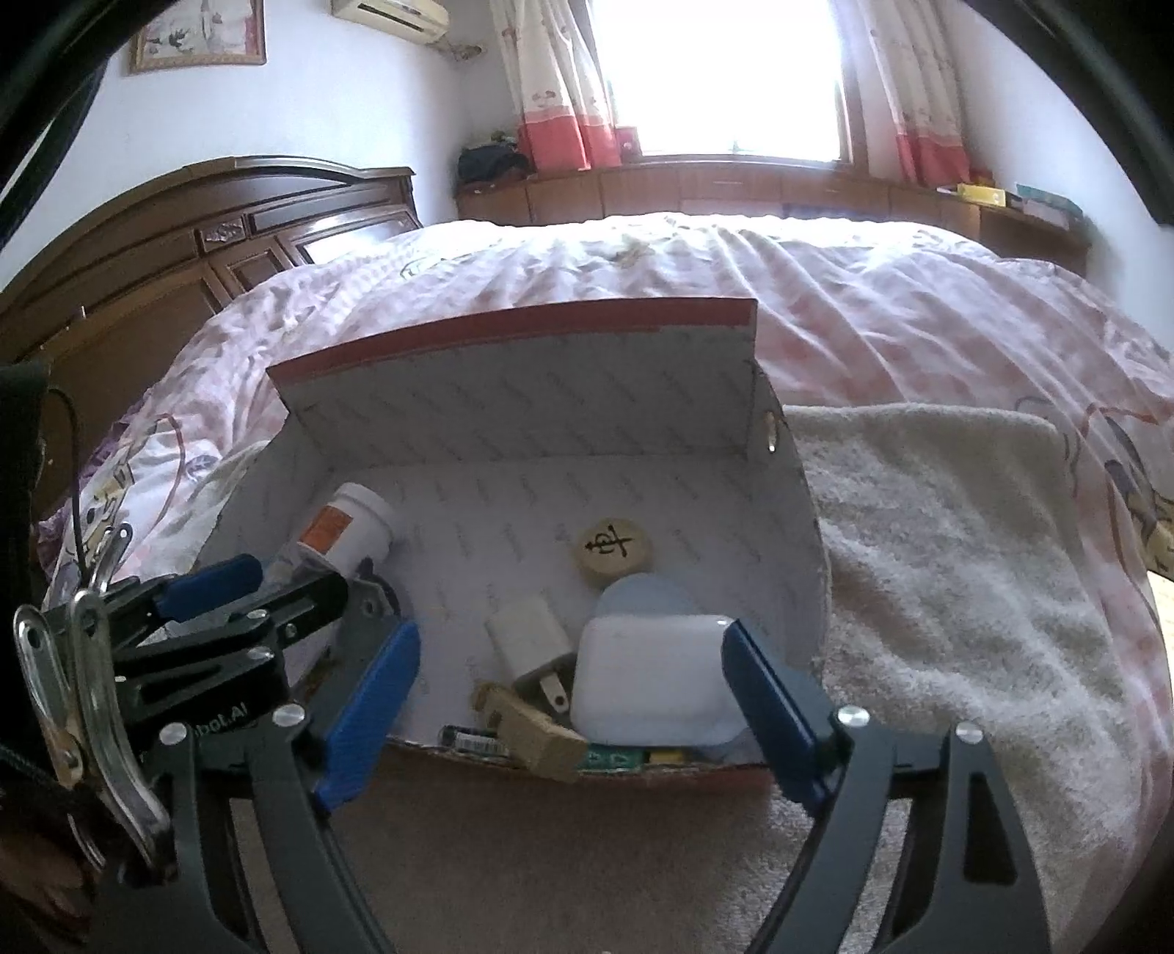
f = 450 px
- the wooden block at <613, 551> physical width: 3.1 cm
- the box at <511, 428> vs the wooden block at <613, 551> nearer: The wooden block
